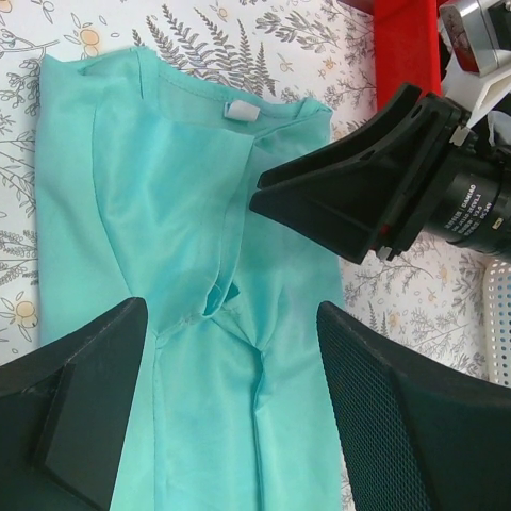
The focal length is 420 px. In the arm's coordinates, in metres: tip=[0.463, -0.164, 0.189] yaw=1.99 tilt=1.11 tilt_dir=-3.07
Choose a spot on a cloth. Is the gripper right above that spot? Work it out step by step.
Cloth: pixel (147, 178)
Going straight down, the gripper lands at: (93, 309)
Gap right in the image ~ 0.035 m
Gap up in the image ~ 0.097 m
Image right, in the arm's axes = (cos(yaw), sin(yaw)) = (cos(1.99), sin(1.99)) = (-0.407, 0.913)
Image up, in the arm's axes = (-sin(yaw), cos(yaw)) = (-0.913, -0.407)
Move = gap right * image right + gap up * image up = 0.035 * (-0.407, 0.913) + 0.097 * (-0.913, -0.407) = (-0.103, -0.008) m
Goal = tip + move = (0.463, -0.164) + (-0.103, -0.008) = (0.360, -0.172) m
Length of the move = sqrt((-0.103)**2 + (-0.008)**2) = 0.103 m
Lined up (within 0.02 m)? 0.103 >= 0.02, so no
